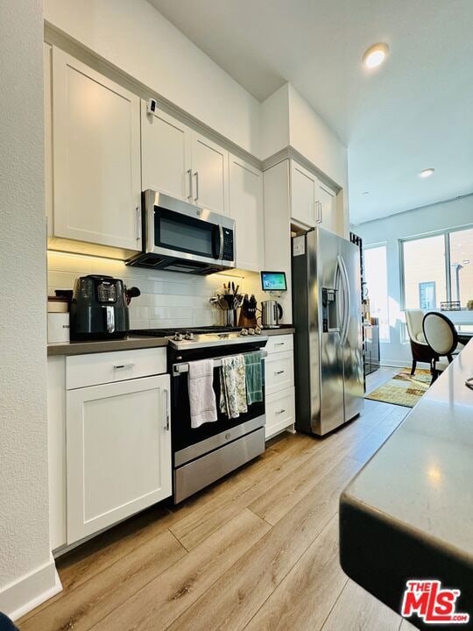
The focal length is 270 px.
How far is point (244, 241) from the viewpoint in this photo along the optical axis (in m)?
2.45

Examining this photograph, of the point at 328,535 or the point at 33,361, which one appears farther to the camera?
the point at 328,535

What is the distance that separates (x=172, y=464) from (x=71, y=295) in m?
1.07

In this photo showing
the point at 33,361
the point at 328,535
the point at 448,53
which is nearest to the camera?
the point at 33,361

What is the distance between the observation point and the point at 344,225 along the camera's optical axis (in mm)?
3113

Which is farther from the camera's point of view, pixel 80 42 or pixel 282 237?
pixel 282 237

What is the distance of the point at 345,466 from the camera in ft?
6.12

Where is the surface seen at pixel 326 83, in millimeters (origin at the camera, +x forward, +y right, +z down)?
(2393, 793, -2046)

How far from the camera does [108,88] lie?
1.64 metres

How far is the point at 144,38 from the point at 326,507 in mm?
3079

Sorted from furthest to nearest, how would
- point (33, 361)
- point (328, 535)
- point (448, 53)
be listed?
point (448, 53)
point (328, 535)
point (33, 361)

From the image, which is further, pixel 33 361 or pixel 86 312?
pixel 86 312

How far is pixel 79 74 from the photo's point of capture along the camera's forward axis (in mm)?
1534

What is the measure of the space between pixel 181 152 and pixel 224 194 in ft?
1.50

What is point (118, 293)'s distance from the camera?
146 cm

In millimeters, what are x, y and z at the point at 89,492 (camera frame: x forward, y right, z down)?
(1190, -645, 775)

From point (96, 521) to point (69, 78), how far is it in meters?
2.27

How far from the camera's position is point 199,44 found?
2070 mm

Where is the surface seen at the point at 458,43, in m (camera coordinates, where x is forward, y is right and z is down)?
(2.06, 1.69, -2.07)

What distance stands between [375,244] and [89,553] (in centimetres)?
618

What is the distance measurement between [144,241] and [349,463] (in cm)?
207

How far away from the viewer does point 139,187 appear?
1774 millimetres

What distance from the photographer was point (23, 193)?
3.40 feet
